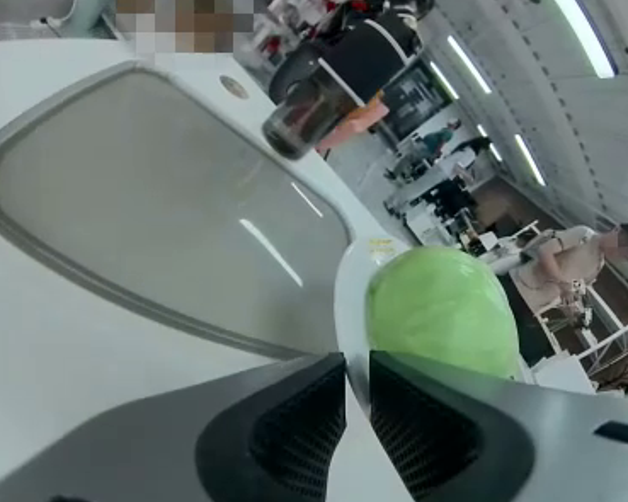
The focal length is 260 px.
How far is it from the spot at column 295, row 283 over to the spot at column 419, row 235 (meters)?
3.7 m

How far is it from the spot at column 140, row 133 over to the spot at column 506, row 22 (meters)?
4.1 m

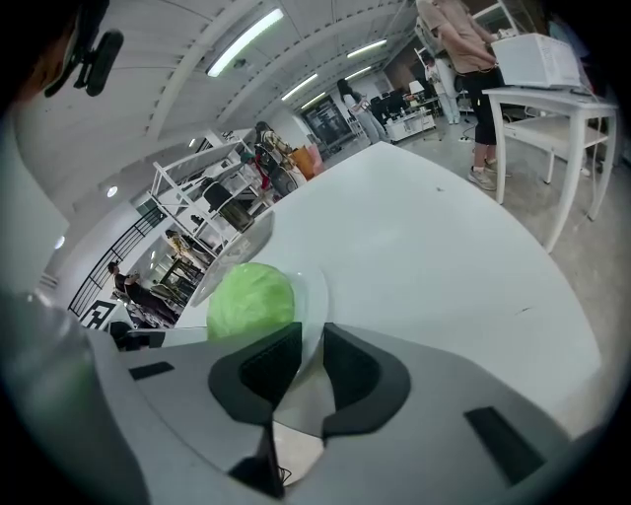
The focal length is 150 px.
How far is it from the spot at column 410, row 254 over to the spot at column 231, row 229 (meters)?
2.2 m

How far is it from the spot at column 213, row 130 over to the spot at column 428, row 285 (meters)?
4.3 m

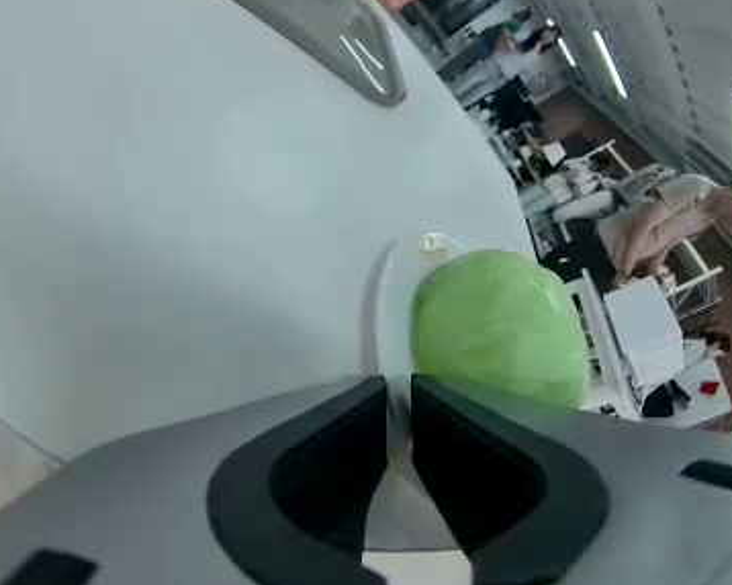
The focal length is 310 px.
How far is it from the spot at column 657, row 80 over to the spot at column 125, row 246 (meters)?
5.2 m

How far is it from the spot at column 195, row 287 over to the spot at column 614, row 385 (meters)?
1.2 m

